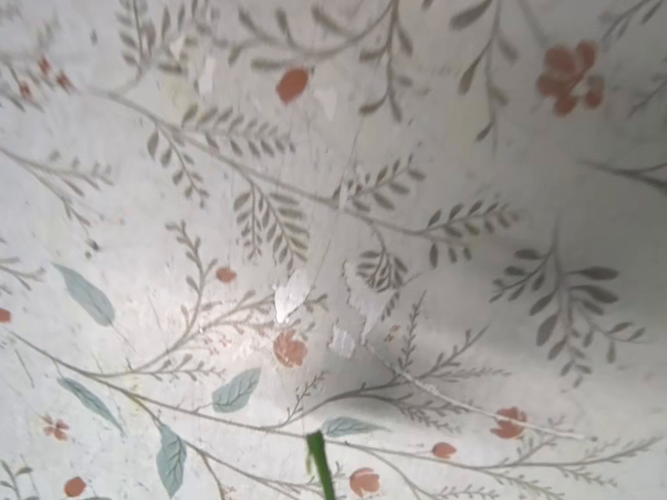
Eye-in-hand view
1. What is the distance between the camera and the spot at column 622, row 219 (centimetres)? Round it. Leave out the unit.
13
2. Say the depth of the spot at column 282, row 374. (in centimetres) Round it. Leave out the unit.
15
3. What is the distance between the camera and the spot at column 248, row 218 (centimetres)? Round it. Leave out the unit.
15
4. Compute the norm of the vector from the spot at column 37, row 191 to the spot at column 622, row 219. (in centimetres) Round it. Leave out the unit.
19
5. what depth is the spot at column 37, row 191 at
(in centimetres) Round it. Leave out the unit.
15
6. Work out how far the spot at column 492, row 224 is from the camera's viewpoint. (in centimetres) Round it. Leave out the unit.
14
